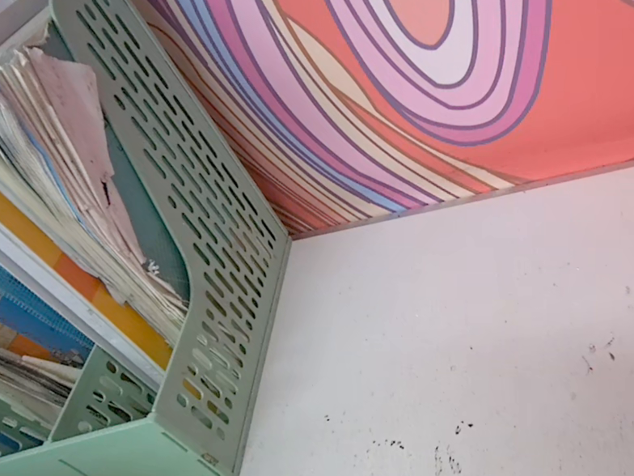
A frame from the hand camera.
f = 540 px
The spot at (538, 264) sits 41.9 centimetres from the camera.
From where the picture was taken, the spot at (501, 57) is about 45.6 centimetres away.
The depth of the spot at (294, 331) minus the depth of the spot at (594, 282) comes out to 13.6 centimetres.
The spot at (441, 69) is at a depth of 48.1 centimetres.
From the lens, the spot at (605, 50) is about 42.1 centimetres away.
